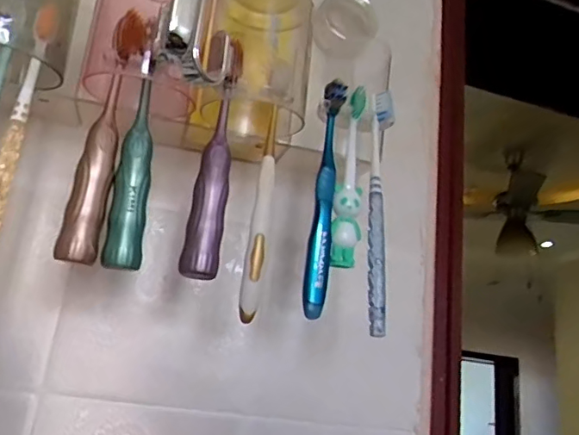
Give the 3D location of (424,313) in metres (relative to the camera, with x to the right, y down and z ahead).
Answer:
(0.119, 0.085, 0.471)

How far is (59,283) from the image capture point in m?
0.40

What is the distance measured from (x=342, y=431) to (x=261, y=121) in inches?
10.06

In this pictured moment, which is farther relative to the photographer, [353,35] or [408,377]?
[353,35]

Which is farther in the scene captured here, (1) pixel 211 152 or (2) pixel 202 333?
(2) pixel 202 333

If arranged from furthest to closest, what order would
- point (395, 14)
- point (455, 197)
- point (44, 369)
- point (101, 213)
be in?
point (395, 14) → point (455, 197) → point (44, 369) → point (101, 213)

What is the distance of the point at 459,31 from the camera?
571 millimetres

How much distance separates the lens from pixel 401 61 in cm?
57.4

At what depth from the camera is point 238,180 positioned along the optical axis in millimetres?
472

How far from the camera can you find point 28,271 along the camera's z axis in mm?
398

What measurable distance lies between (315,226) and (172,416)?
0.18m

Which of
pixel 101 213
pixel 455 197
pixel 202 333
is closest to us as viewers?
pixel 101 213

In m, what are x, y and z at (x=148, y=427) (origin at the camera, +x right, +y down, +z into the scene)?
(-0.103, 0.154, 0.392)

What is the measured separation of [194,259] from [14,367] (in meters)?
0.16

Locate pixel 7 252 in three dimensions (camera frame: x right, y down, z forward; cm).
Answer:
(-20.8, 2.6, 39.4)

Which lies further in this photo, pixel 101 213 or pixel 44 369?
pixel 44 369

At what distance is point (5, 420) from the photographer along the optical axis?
1.202ft

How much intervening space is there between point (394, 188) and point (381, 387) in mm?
185

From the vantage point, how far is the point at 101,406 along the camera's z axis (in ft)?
1.27

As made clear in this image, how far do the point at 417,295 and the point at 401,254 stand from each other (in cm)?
4.1

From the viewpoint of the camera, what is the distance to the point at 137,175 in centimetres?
34.4

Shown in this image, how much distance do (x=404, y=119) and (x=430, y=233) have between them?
0.399ft

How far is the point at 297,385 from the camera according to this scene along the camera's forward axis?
0.43 metres
